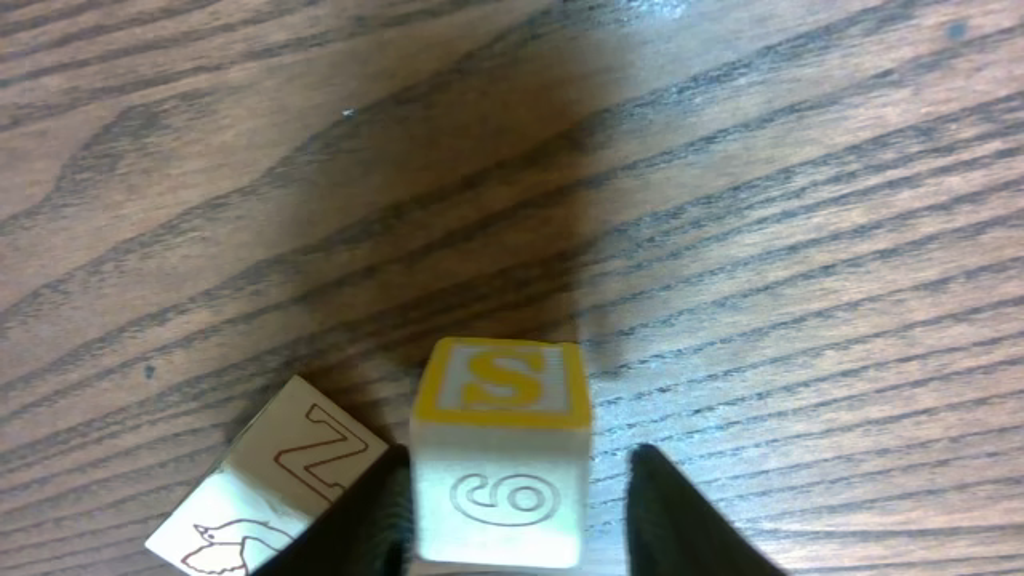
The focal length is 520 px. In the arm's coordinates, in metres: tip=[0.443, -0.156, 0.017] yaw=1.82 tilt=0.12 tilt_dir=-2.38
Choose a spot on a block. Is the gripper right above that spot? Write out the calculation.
Block: pixel (500, 439)
Going straight down, the gripper lands at: (509, 473)
Error right in the picture ≈ 0.000 m
Error up in the picture ≈ 0.016 m
Picture right, in the arm's axes = (cos(yaw), sin(yaw)) = (cos(1.82), sin(1.82)) = (-0.247, 0.969)
Picture up, in the arm's axes = (-sin(yaw), cos(yaw)) = (-0.969, -0.247)
Move = error right × picture right + error up × picture up = 0.000 × (-0.247, 0.969) + 0.016 × (-0.969, -0.247) = (-0.016, -0.004) m
Target = tip + move = (0.443, -0.156) + (-0.016, -0.004) = (0.427, -0.160) m
Distance to move = √((-0.016)² + (-0.004)²) = 0.016 m
Lined up (within 0.02 m)? 0.016 < 0.02, so yes
